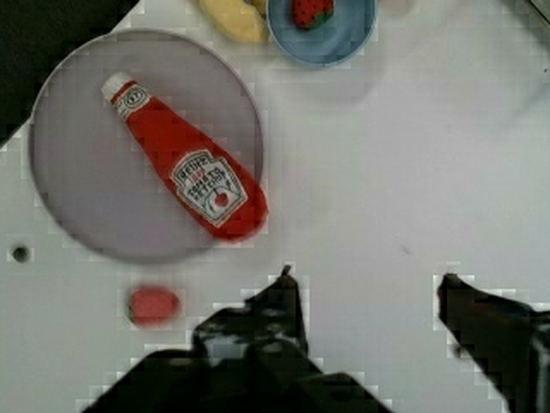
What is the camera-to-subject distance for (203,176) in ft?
1.62

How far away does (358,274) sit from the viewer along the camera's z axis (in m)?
0.57

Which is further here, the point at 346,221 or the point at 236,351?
the point at 346,221

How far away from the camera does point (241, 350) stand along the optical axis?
111 mm

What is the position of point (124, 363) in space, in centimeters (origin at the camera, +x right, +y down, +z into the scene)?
(-15.7, 16.4, 55.5)

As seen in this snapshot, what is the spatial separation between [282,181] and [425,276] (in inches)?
7.34

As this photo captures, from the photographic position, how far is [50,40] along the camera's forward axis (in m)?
1.18

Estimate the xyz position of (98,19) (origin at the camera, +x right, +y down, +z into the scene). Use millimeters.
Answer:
(-392, -415, 1176)

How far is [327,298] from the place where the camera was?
571 millimetres

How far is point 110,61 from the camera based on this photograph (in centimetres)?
53.8

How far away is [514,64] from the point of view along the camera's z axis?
591 mm

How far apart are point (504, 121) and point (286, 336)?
0.55 m

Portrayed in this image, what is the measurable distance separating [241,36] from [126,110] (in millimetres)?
141

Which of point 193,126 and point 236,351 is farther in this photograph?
point 193,126

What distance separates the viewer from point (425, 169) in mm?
586

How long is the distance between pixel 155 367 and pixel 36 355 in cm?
51.5

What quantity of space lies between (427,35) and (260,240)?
288 millimetres

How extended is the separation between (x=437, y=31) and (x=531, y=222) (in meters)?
0.23

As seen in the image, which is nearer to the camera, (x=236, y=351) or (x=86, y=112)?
(x=236, y=351)

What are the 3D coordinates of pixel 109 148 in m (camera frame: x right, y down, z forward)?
(-0.171, -0.059, 0.545)

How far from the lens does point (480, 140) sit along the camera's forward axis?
587 millimetres
